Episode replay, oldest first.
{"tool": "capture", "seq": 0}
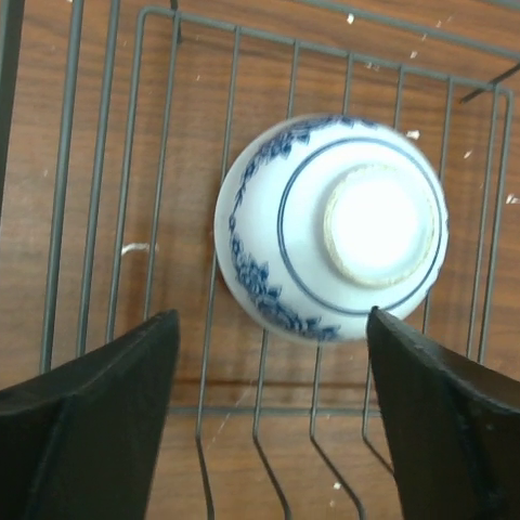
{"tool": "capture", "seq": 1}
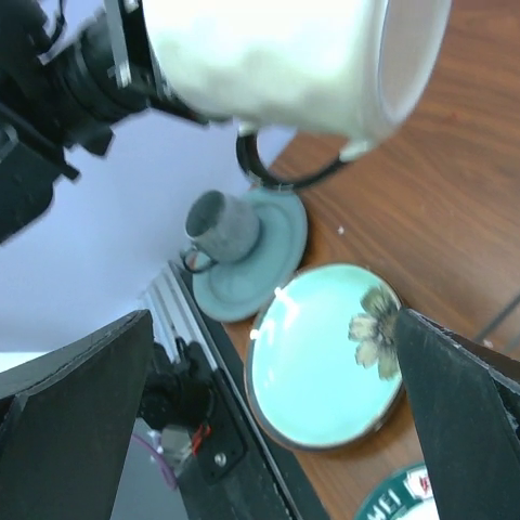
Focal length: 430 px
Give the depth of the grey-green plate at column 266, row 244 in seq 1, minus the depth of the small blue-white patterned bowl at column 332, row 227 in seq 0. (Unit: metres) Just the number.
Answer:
0.467
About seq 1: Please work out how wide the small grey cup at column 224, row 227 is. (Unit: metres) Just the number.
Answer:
0.106
